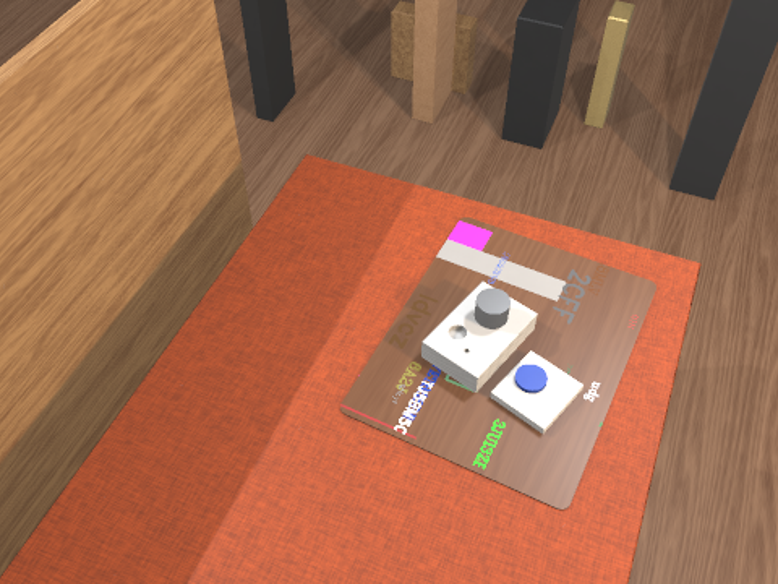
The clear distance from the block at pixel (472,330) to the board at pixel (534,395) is 0.017 m.
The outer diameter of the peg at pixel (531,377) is 0.040 m.
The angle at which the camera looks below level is 50 deg.
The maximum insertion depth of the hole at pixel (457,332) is 0.009 m.
